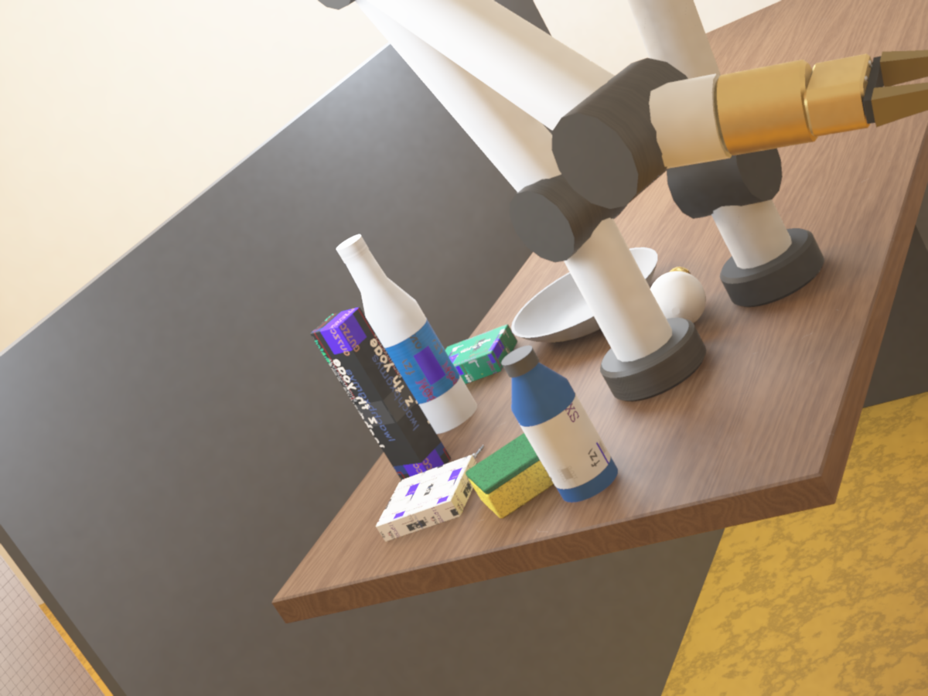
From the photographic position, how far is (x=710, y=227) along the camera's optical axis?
5.548 ft

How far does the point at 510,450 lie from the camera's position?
1.320 metres

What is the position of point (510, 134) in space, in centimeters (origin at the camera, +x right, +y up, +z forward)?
(4.3, 19.7, 129.9)

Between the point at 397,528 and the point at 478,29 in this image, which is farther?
the point at 397,528

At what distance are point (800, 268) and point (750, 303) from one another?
0.196 feet

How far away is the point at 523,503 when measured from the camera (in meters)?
1.284

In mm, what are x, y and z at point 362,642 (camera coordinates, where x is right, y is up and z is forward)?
(-135, -391, 1877)

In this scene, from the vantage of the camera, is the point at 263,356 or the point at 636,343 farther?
the point at 263,356

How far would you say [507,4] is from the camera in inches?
106.22

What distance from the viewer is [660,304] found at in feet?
4.705

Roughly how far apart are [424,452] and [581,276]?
25.7 centimetres

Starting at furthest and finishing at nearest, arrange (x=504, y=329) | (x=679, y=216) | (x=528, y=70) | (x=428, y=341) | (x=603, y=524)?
(x=679, y=216)
(x=504, y=329)
(x=428, y=341)
(x=603, y=524)
(x=528, y=70)

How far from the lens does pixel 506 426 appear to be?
147.1cm

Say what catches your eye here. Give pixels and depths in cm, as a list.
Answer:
- bulb (680,295): 142.5 cm
- bottle (558,428): 120.8 cm

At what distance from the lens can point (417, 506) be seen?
1354 millimetres

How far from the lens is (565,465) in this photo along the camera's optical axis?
1221 mm

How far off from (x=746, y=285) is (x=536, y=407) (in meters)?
0.313

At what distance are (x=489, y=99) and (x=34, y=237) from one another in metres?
3.064
